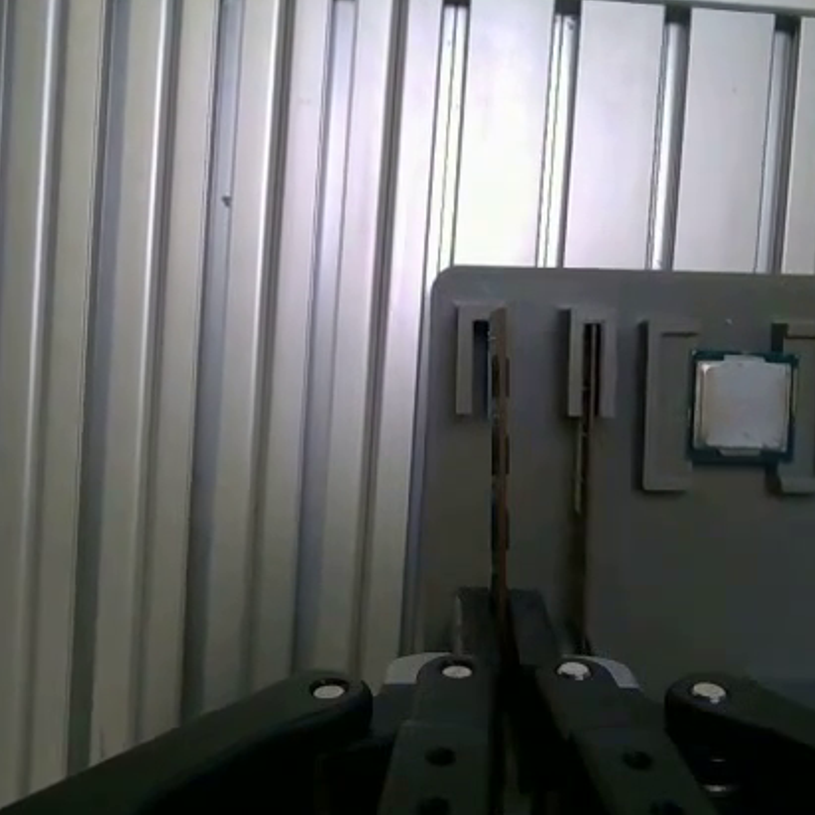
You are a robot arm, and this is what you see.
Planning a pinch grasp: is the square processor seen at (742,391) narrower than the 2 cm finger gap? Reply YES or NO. NO
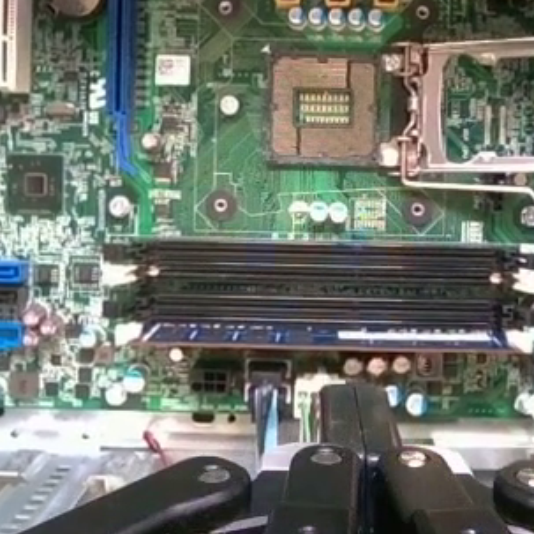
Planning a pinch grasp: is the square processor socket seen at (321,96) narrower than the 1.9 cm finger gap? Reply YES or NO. NO
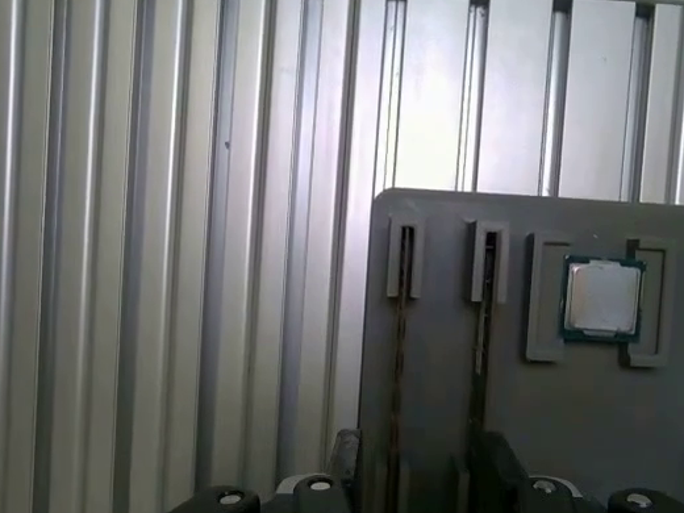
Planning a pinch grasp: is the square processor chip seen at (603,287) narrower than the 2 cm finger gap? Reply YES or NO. NO
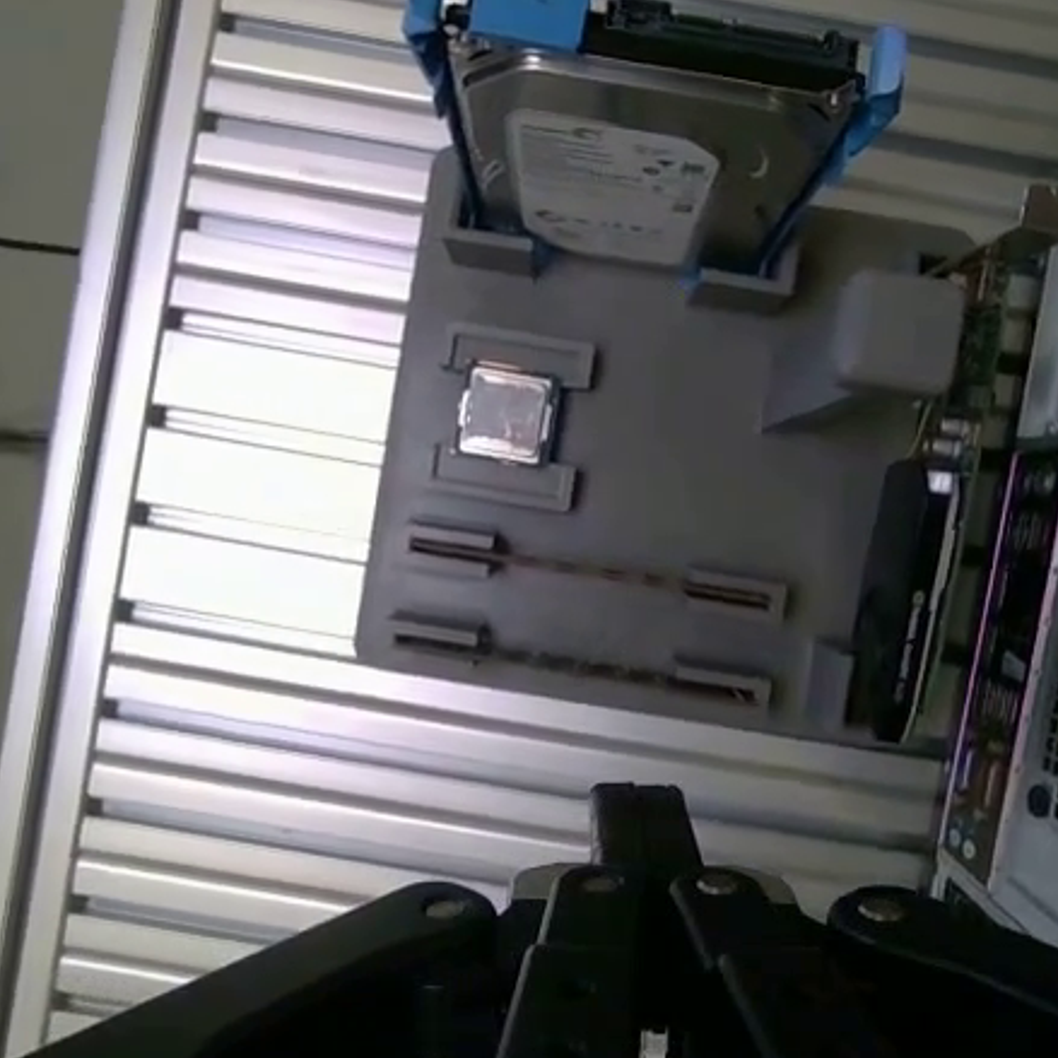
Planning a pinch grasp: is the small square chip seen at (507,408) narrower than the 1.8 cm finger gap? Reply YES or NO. NO
